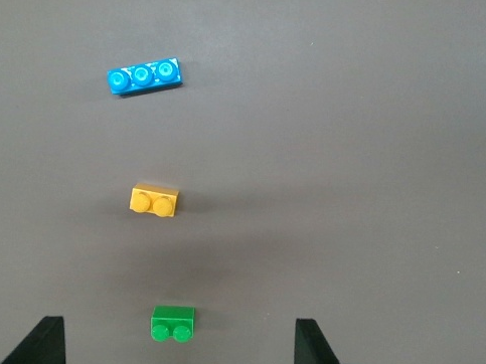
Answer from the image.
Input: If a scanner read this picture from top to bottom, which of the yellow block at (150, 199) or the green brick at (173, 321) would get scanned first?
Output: the yellow block
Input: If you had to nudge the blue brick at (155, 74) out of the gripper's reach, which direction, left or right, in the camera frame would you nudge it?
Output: left
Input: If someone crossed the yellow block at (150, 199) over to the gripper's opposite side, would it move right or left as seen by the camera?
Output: right
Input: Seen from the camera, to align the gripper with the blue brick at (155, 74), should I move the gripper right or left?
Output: left
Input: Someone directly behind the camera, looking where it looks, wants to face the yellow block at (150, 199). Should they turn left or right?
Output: left
